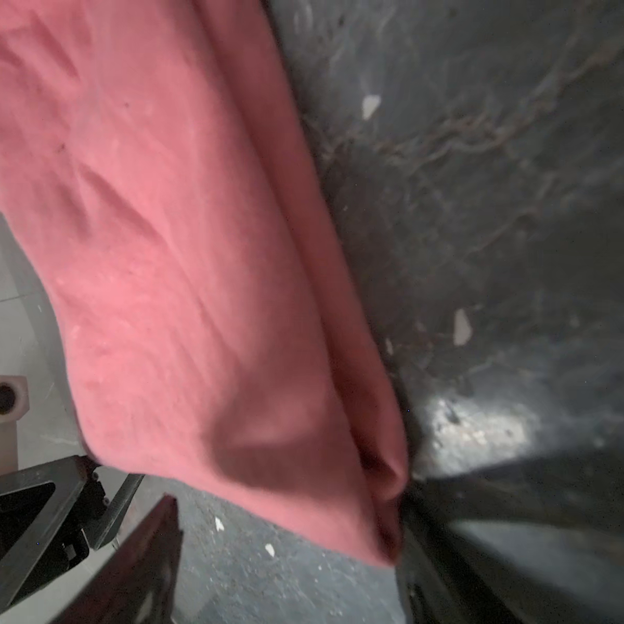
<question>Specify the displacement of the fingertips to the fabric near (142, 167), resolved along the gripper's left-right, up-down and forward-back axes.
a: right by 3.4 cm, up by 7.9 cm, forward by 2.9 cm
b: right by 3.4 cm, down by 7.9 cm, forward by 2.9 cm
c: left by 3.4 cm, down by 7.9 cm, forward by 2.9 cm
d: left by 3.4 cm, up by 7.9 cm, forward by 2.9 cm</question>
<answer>d: left by 3.4 cm, up by 7.9 cm, forward by 2.9 cm</answer>
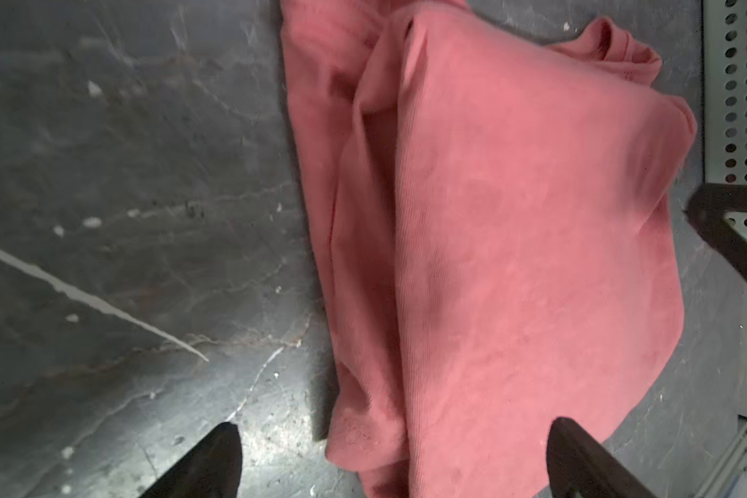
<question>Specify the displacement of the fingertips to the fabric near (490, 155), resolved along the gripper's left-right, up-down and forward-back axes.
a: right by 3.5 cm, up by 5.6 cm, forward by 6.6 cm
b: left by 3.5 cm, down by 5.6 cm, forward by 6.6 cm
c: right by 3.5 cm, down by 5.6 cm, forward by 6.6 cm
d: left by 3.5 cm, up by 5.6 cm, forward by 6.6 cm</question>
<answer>a: right by 3.5 cm, up by 5.6 cm, forward by 6.6 cm</answer>
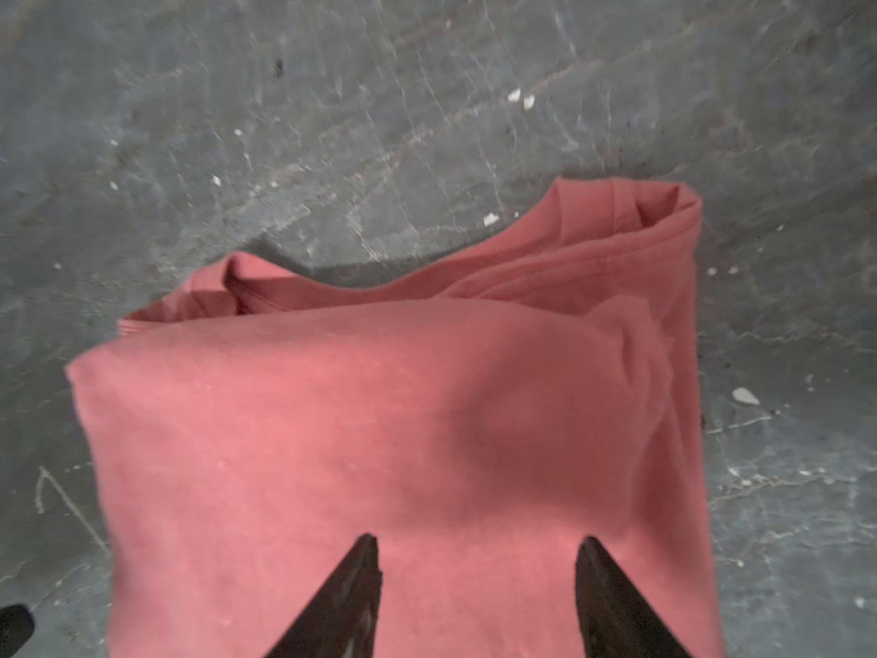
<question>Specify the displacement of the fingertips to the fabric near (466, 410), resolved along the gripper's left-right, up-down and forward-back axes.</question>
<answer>Left by 0.3 cm, up by 0.9 cm, forward by 4.2 cm.</answer>
